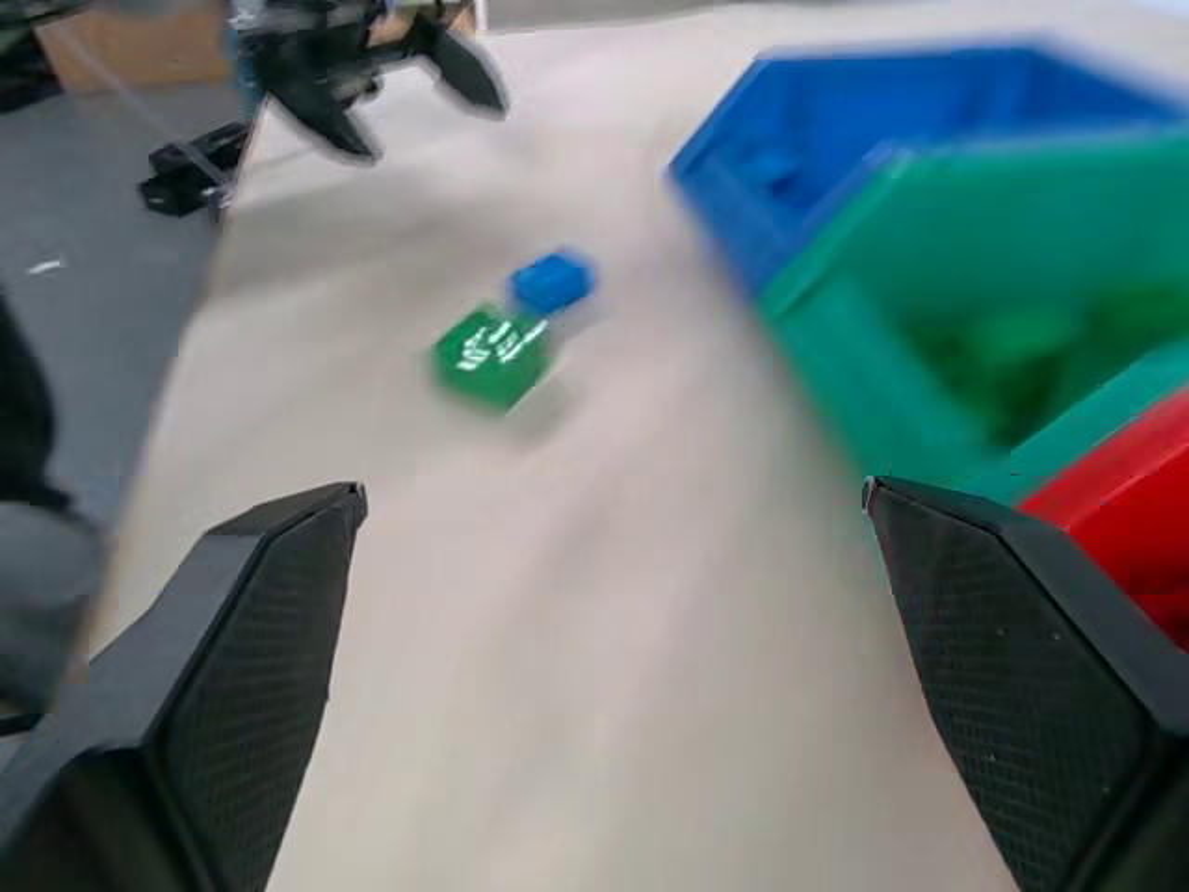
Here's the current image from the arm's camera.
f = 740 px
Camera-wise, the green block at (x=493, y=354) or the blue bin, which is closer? green block
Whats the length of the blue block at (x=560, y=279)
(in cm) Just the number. 3.4
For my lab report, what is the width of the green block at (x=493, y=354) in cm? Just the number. 3.8
